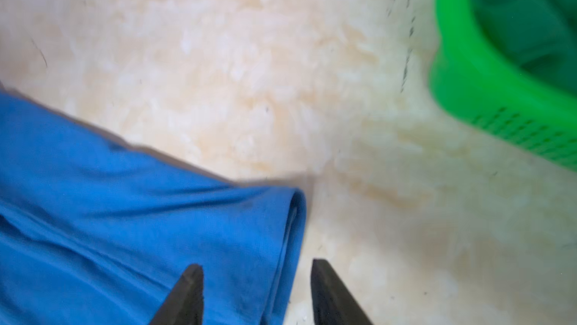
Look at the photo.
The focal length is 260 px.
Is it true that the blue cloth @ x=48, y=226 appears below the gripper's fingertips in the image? No.
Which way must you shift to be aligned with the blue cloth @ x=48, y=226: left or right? Left.
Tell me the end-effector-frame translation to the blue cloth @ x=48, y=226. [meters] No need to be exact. Left by 0.19 m, down by 0.08 m, forward by 0.11 m.
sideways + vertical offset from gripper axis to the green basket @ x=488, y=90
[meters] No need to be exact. Right by 0.12 m, up by 0.05 m.
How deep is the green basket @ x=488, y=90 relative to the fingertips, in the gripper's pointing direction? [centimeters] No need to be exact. 6 cm.
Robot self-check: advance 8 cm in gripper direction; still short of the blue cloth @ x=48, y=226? Yes.
